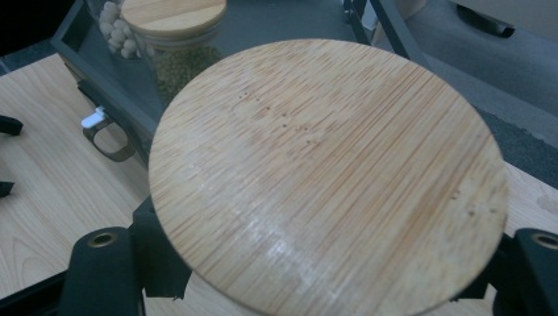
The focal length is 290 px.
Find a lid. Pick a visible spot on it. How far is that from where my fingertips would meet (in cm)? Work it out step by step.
Where the fingertips would meet: pixel (301, 174), depth: about 11.2 cm
Lid: pixel (327, 174), depth: about 6.8 cm
Forward = object depth - fingertip depth = 6.8 - 11.2 = -4.4 cm
Right of the fingertips: about 0.3 cm
Down from the fingertips: about -0.3 cm
Distance = sqrt(forward^2 + right^2 + down^2) = sqrt((-4.4)^2 + 0.3^2 + (-0.3)^2) = 4.4 cm
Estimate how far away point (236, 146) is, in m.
0.073
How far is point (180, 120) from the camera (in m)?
0.079
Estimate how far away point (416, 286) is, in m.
0.055
